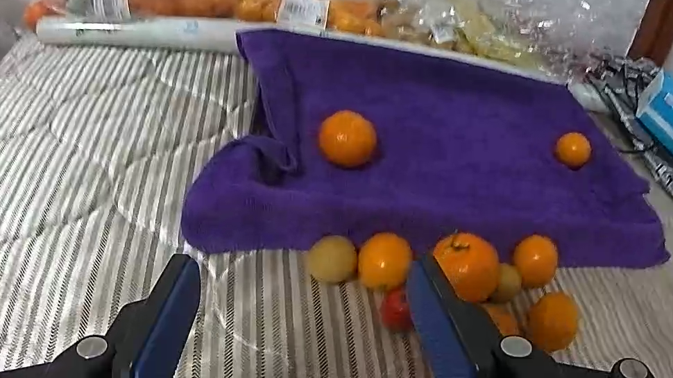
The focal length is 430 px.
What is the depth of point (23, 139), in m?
0.286
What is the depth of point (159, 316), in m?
0.084
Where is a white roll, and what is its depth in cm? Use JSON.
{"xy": [131, 34], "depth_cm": 38.5}
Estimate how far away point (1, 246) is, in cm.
21.5
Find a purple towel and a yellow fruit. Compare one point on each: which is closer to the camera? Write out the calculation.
Purple towel: pixel (457, 159), depth ~ 33.2 cm
Yellow fruit: pixel (332, 259), depth ~ 22.8 cm
Compare the depths: 22.8 < 33.2
Closer to the camera: yellow fruit
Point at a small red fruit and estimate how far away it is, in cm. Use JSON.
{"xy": [396, 309], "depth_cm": 21.3}
